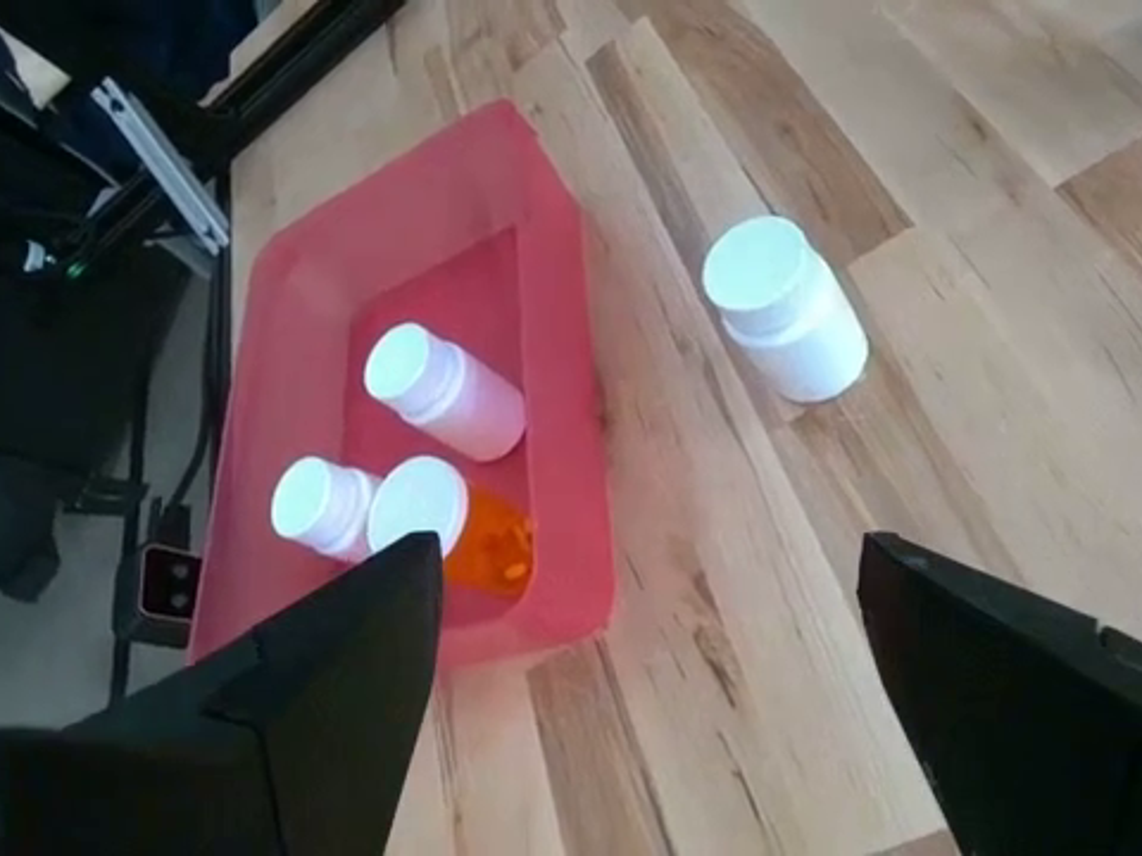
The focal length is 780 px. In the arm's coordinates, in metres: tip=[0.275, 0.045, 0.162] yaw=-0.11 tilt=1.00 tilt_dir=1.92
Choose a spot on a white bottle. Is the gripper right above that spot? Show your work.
White bottle: pixel (769, 281)
Going straight down, the gripper lands at: (944, 711)
Offset right in the image ~ -0.011 m
Offset up in the image ~ 0.121 m
Image right, in the arm's axes = (cos(yaw), sin(yaw)) = (cos(-0.11), sin(-0.11)) = (0.994, -0.110)
Image up, in the arm's axes = (-sin(yaw), cos(yaw)) = (0.110, 0.994)
Move = offset right * image right + offset up * image up = -0.011 * (0.994, -0.110) + 0.121 * (0.110, 0.994) = (0.002, 0.121) m
Goal = tip + move = (0.275, 0.045) + (0.002, 0.121) = (0.277, 0.166) m
Distance to move = sqrt(0.002**2 + 0.121**2) = 0.121 m
Lined up (within 0.02 m)? 0.121 >= 0.02, so no
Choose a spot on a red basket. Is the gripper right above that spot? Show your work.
Red basket: pixel (441, 248)
Going straight down, the gripper lands at: (944, 711)
Offset right in the image ~ -0.214 m
Offset up in the image ~ 0.267 m
Image right, in the arm's axes = (cos(yaw), sin(yaw)) = (cos(-0.11), sin(-0.11)) = (0.994, -0.110)
Image up, in the arm's axes = (-sin(yaw), cos(yaw)) = (0.110, 0.994)
Move = offset right * image right + offset up * image up = -0.214 * (0.994, -0.110) + 0.267 * (0.110, 0.994) = (-0.183, 0.289) m
Goal = tip + move = (0.275, 0.045) + (-0.183, 0.289) = (0.092, 0.334) m
Distance to move = sqrt((-0.183)**2 + 0.289**2) = 0.342 m
Lined up (within 0.02 m)? 0.342 >= 0.02, so no
